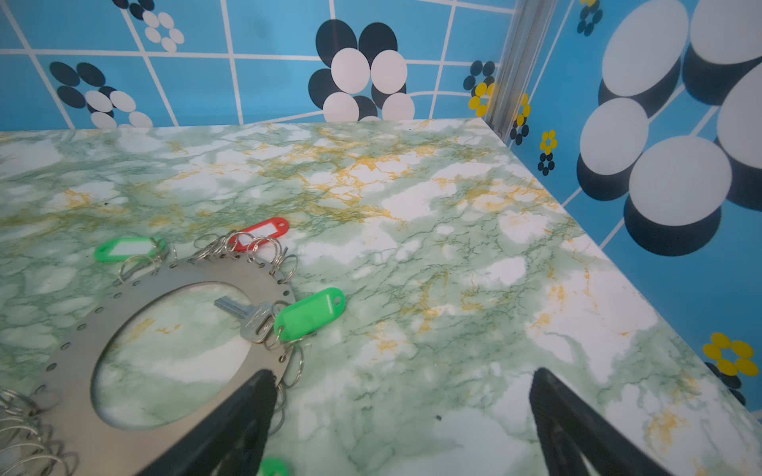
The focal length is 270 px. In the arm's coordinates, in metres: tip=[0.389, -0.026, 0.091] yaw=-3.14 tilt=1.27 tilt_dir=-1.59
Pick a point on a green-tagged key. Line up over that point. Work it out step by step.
Green-tagged key: pixel (305, 316)
Spot straight below the gripper: (387, 436)
Error right in the picture ≈ -0.057 m
Error up in the picture ≈ 0.057 m
Picture right, in the arm's axes = (cos(yaw), sin(yaw)) = (cos(-3.14), sin(-3.14)) = (-1.000, -0.002)
Picture up, in the arm's axes = (-sin(yaw), cos(yaw)) = (0.002, -1.000)
Move = error right · picture right + error up · picture up = -0.057 · (-1.000, -0.002) + 0.057 · (0.002, -1.000) = (0.057, -0.057) m
New position = tip + move = (0.389, -0.026) + (0.057, -0.057) = (0.446, -0.083) m
Distance to move = √(0.057² + (-0.057)²) = 0.081 m
Lined up before the move (within 0.02 m)? 0.081 ≥ 0.02, so no
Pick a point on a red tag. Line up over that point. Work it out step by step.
Red tag: pixel (274, 227)
Spot straight below the gripper: (387, 436)
Error right in the picture ≈ -0.109 m
Error up in the picture ≈ 0.145 m
Picture right, in the arm's axes = (cos(yaw), sin(yaw)) = (cos(-3.14), sin(-3.14)) = (-1.000, -0.002)
Picture up, in the arm's axes = (-sin(yaw), cos(yaw)) = (0.002, -1.000)
Move = error right · picture right + error up · picture up = -0.109 · (-1.000, -0.002) + 0.145 · (0.002, -1.000) = (0.109, -0.145) m
New position = tip + move = (0.389, -0.026) + (0.109, -0.145) = (0.498, -0.171) m
Distance to move = √(0.109² + (-0.145)²) = 0.181 m
Lined up before the move (within 0.02 m)? 0.181 ≥ 0.02, so no
